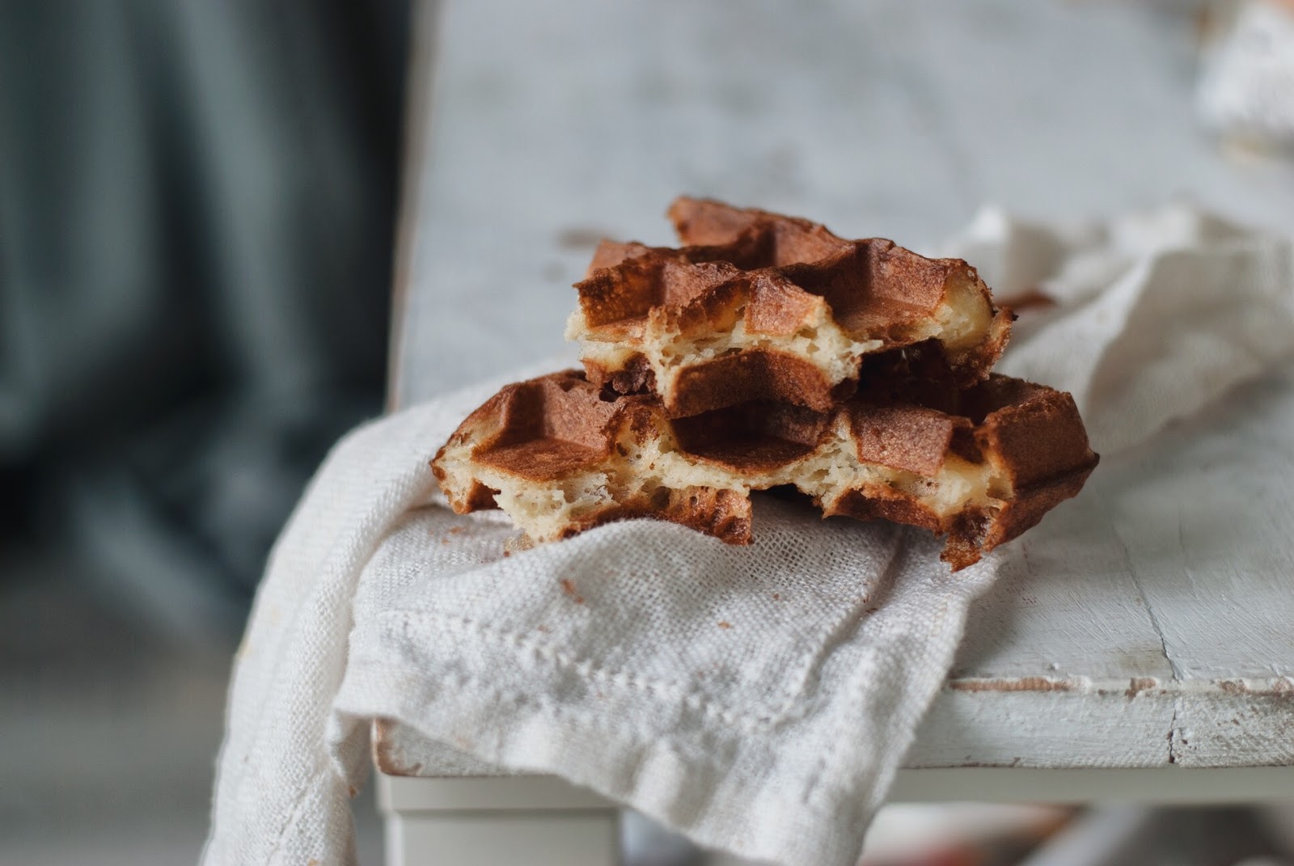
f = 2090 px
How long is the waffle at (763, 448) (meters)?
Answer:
About 0.111m.
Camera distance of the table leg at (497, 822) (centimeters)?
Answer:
The depth is 35.3cm.
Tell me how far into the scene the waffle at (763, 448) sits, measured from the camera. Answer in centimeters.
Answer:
It's roughly 35.1cm from the lens.
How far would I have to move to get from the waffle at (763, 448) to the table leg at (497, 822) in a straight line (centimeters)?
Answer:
~7.8cm
